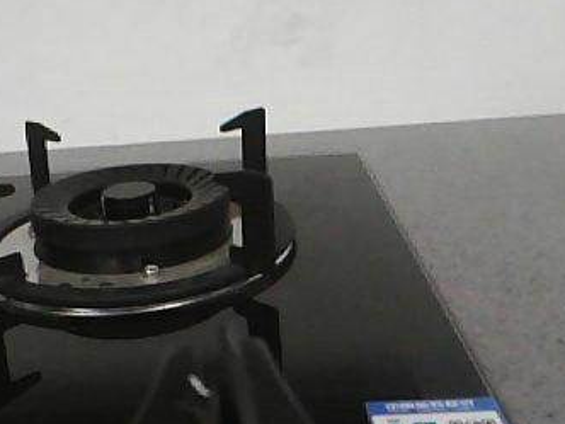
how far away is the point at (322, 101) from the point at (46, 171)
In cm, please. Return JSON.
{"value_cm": 29.1}
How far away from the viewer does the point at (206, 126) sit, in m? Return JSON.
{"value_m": 0.734}
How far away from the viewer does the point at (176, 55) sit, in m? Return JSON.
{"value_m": 0.708}
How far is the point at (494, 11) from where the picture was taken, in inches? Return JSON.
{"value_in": 28.3}
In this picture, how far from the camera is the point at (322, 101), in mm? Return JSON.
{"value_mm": 734}
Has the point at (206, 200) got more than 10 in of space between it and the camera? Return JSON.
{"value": true}
